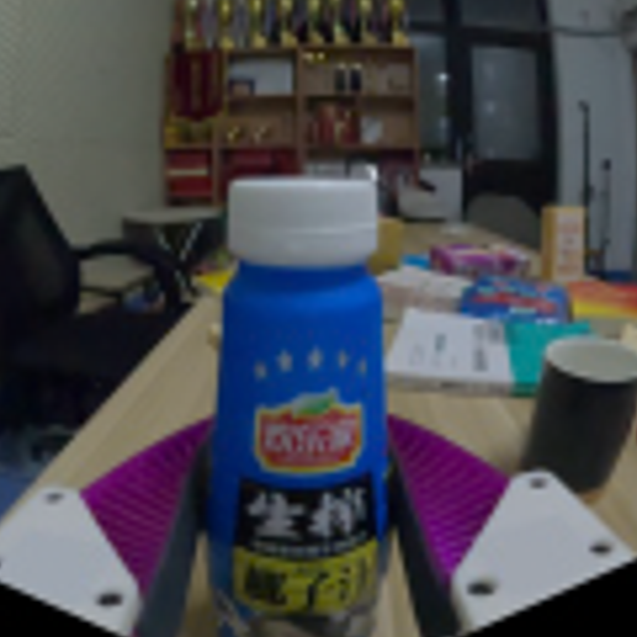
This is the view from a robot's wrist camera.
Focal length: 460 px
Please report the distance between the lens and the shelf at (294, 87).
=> 3.015 metres
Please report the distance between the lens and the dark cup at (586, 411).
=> 0.251 metres
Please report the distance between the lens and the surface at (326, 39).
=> 2.881 metres
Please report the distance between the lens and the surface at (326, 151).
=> 3.138 metres
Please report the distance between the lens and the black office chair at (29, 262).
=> 1.255 metres
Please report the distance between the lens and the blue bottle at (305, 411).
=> 0.101 metres
